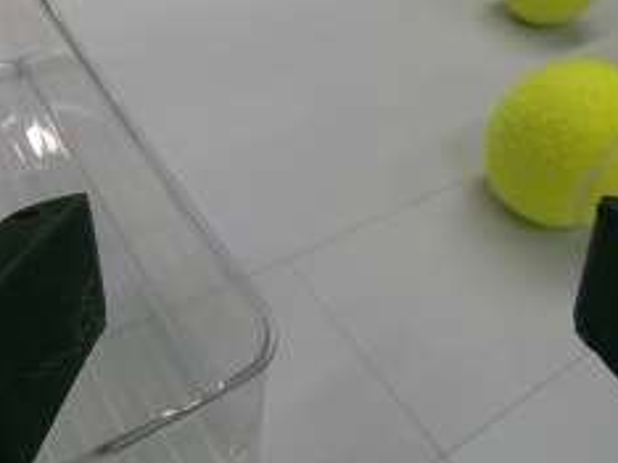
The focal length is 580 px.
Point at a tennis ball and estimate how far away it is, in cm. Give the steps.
Location: (577, 123)
Opposite edges: (577, 62), (577, 223)
Size in pixels = 223 - 62 = 161 px
True size ≈ 6.0 cm
Distance from the camera = focal length × true size / size in pixels = 580 × 6.0 / 161 = 21.6 cm
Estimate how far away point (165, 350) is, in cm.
19.1
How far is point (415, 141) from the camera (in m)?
0.276
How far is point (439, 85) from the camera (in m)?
0.310
